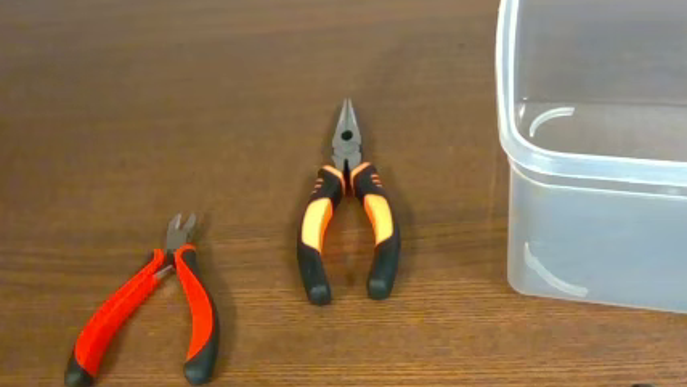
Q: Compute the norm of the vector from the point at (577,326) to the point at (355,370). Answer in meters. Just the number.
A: 0.105
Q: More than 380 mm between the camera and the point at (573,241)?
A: no
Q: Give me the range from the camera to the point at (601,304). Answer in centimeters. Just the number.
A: 23.8
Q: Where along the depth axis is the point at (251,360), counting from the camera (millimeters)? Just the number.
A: 246
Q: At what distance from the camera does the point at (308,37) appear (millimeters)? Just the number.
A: 463
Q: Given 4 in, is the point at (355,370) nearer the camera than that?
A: no
